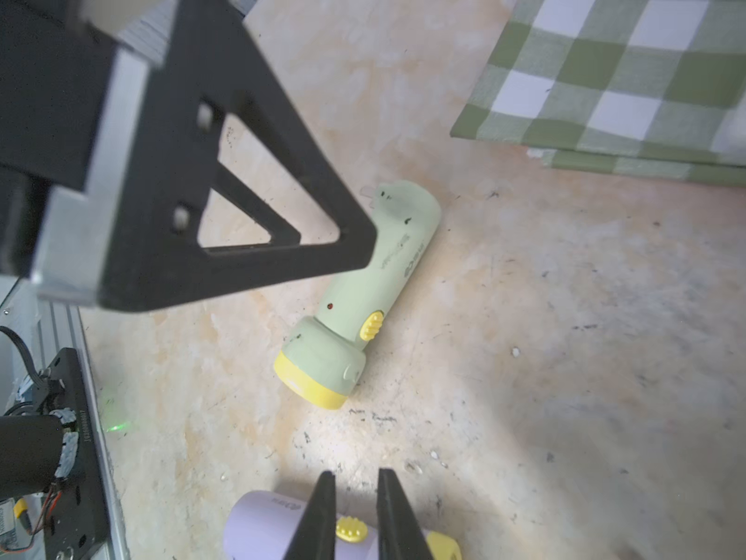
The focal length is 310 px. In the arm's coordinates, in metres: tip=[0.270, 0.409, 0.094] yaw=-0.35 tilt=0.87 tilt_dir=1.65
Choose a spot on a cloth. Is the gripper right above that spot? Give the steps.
Cloth: at (614, 82)
Going straight down, the gripper lands at: (428, 448)
Offset right in the picture ≈ 0.104 m
Offset up in the picture ≈ 0.157 m
Picture right, in the arm's axes = (cos(yaw), sin(yaw)) = (cos(-0.35), sin(-0.35)) = (0.939, -0.343)
Picture up, in the arm's axes = (-sin(yaw), cos(yaw)) = (0.343, 0.939)
Move = offset right * picture right + offset up * picture up = 0.104 * (0.939, -0.343) + 0.157 * (0.343, 0.939) = (0.152, 0.112) m
New position = tip + move = (0.270, 0.409) + (0.152, 0.112) = (0.422, 0.521) m
Length of the move = sqrt(0.152^2 + 0.112^2) = 0.189 m
Lined up (within 0.02 m)? 0.189 >= 0.02, so no
